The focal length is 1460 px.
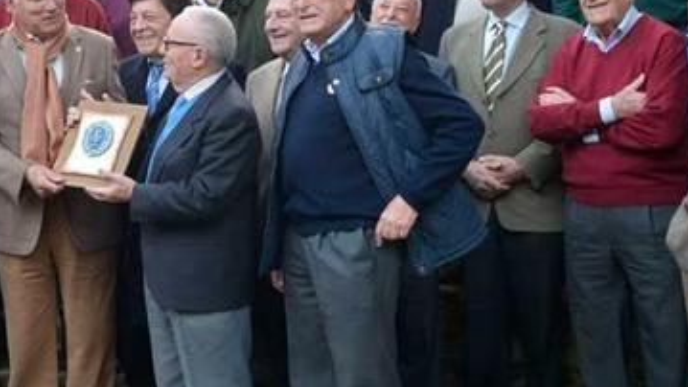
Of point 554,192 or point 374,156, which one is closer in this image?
point 374,156

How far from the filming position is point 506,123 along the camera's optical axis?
20.0 ft

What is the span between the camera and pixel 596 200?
5.82m

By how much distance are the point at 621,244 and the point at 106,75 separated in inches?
83.2

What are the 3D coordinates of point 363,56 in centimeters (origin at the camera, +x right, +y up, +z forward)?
(7, 48, 515)

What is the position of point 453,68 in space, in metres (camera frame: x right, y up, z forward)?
(0.45, 0.52, 6.13)

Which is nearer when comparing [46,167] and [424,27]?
[46,167]

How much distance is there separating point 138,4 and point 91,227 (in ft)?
3.10

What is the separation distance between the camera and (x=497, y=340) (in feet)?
20.4

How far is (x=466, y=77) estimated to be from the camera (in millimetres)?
6174

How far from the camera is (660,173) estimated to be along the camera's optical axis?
5.76 meters

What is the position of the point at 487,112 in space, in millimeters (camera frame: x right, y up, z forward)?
(584, 337, 6117)

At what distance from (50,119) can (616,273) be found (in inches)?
89.5

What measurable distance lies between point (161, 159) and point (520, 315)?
174 centimetres

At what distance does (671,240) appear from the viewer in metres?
5.33

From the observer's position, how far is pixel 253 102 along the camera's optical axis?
5810 mm

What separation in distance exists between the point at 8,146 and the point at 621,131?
2359 millimetres

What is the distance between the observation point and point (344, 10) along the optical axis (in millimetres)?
5180

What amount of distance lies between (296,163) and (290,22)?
67 cm

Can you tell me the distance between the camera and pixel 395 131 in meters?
5.15

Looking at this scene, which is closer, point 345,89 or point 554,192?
point 345,89
